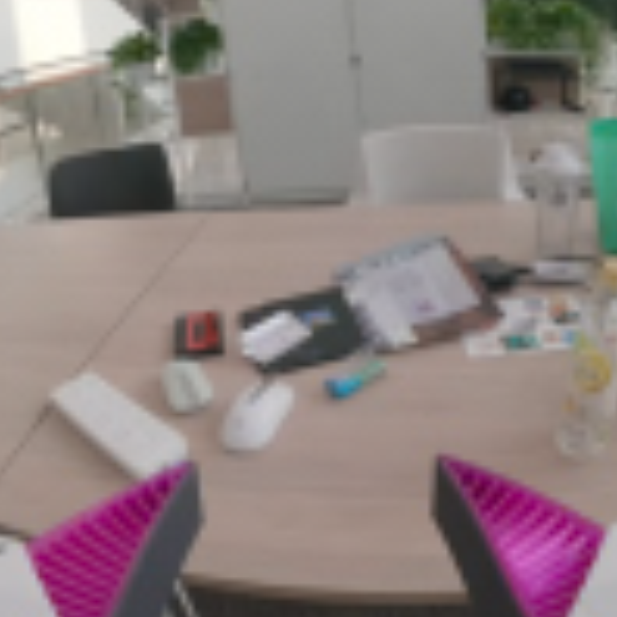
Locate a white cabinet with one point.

352,40

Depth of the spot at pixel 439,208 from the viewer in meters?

Roughly 1.25 m.

